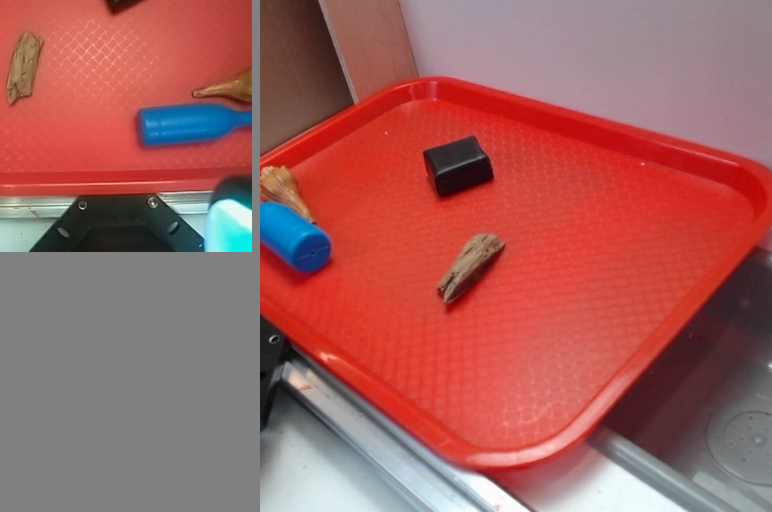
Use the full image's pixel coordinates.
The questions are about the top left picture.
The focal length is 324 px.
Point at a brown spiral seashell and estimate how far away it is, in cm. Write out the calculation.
Location: (246, 82)
Edge pixels: (239, 76), (249, 102)
Size in the image = √((249 − 239)² + (102 − 76)²) = 28 px
Physical size ≈ 2.5 cm
Depth = focal length × physical size / size in the image = 324 × 2.5 / 28 = 28.9 cm
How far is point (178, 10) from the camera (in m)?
0.297
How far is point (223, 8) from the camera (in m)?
0.298
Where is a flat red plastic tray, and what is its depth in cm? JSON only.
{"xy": [89, 174], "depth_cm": 28.0}
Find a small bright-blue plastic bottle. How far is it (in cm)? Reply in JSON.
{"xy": [196, 126], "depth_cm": 26.6}
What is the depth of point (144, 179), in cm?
27.0
